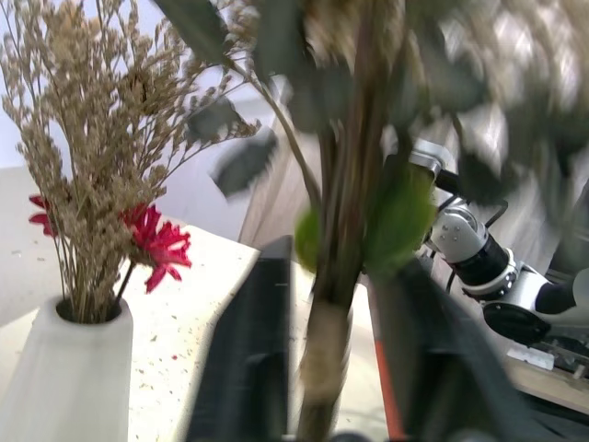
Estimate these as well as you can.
The camera's distance to the stem at (335, 267) comes out to 9.1 cm.
The surface at (162, 361) sits 36.0 cm from the camera.
The surface at (487, 78) lies at a distance from the stem at (335, 267) of about 5.6 cm.
The image puts the surface at (137, 145) at a depth of 15.9 cm.
The depth of the surface at (331, 302) is 9.2 cm.
Relative to the camera, the surface at (487, 78) sits at a depth of 8.0 cm.
